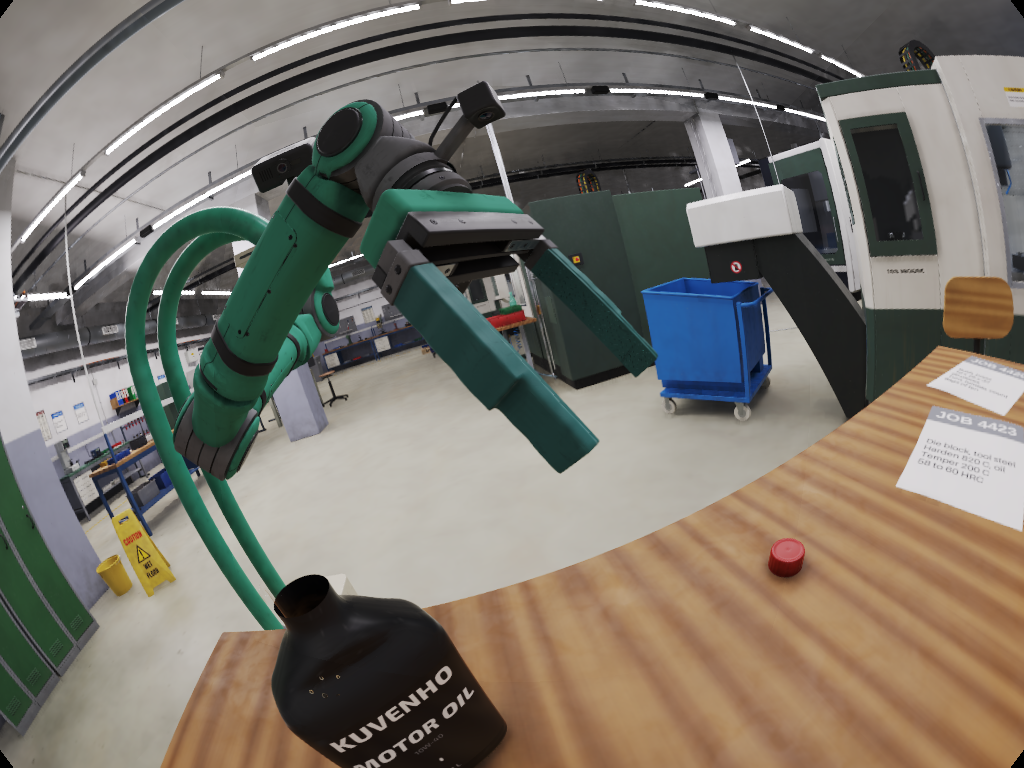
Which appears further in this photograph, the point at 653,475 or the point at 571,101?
the point at 571,101

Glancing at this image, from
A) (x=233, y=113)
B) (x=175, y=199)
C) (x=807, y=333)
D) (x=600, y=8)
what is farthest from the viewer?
(x=175, y=199)

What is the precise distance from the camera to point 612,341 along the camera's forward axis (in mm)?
282

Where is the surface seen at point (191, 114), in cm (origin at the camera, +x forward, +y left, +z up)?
(186.0, 282.3, 237.4)

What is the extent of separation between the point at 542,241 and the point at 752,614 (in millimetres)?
385

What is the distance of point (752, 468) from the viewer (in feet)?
5.681

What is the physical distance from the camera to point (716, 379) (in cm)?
227.9

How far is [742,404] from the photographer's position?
7.227 ft

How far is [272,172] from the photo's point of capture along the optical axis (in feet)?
1.986

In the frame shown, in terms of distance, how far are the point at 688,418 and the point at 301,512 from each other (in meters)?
3.065

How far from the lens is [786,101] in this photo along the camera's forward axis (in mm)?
4757

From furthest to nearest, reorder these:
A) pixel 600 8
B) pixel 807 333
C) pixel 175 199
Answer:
pixel 175 199
pixel 600 8
pixel 807 333

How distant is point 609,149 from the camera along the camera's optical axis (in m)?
7.822

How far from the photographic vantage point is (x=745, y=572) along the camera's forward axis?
1.015 ft

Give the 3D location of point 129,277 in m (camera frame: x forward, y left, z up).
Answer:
(4.043, 6.736, 1.875)

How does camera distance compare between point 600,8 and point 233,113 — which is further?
point 600,8

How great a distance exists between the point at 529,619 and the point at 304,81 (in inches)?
158.19

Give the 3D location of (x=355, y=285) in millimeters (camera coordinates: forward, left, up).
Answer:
(13229, 5934, 3735)

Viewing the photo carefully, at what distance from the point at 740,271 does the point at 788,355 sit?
1.768m

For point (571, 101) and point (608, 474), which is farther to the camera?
point (571, 101)

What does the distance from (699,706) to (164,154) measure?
187.93 inches

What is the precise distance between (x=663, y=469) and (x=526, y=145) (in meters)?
7.136

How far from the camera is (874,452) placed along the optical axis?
37.4 centimetres
